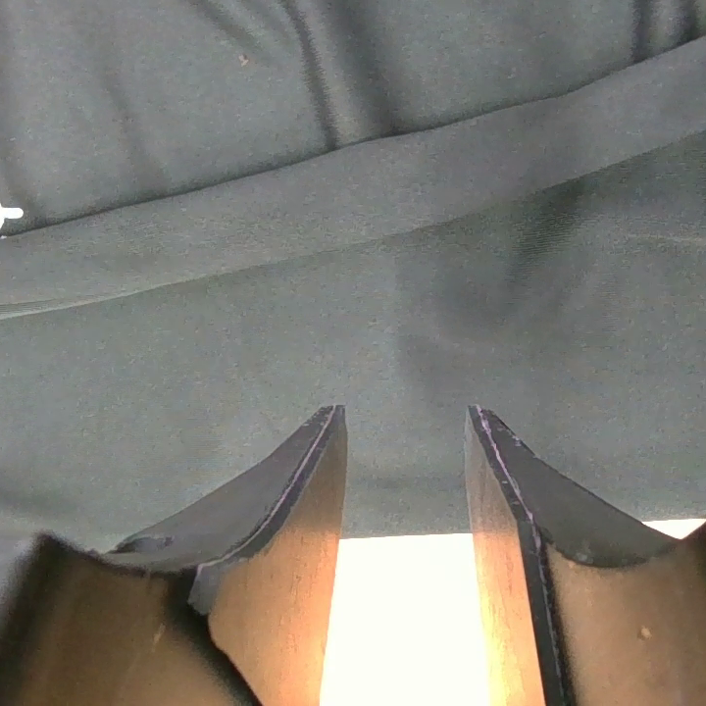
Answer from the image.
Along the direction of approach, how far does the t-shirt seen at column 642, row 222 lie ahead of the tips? Close to 4.6 cm.
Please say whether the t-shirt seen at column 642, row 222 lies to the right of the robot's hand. Yep
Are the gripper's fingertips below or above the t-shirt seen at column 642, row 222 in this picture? In the picture, the gripper's fingertips are below the t-shirt seen at column 642, row 222.
